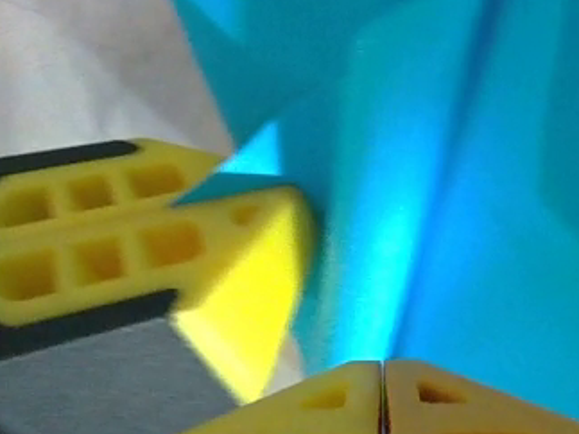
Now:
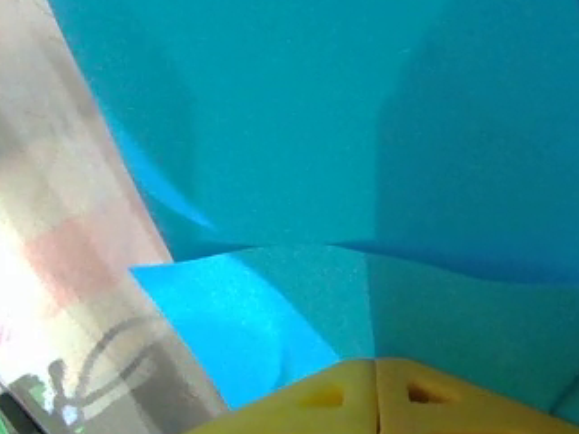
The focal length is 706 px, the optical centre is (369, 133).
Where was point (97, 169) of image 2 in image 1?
[170, 83]
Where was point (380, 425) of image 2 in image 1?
on the gripper
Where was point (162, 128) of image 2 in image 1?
[247, 24]
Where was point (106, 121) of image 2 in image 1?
[191, 31]
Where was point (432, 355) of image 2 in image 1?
moved
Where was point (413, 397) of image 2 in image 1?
on the gripper
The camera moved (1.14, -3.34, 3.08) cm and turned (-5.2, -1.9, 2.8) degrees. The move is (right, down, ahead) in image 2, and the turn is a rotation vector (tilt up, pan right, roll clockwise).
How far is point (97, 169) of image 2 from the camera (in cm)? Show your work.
Same point in image 1: (170, 83)
Lens distortion: small
With the camera's turn undone = (170, 83) rotated by (5.2, 1.9, -2.8) degrees = (189, 28)
Disparity in y = 28 − 169 = -141 px
Pixels from centre = 28 − 133 = -105 px
Depth = (focal length × move down − pixels from centre × move ahead) / disparity = (706 × (-3.34) − (-105) × 3.08) / (-141) = (-2358.04 − (-323.4)) / (-141) = -2034.64 / (-141) = 14.4 cm
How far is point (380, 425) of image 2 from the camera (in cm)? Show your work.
Same point in image 1: it moves with the camera, so can't triangulate
Estimated depth ≈ 7.2 cm
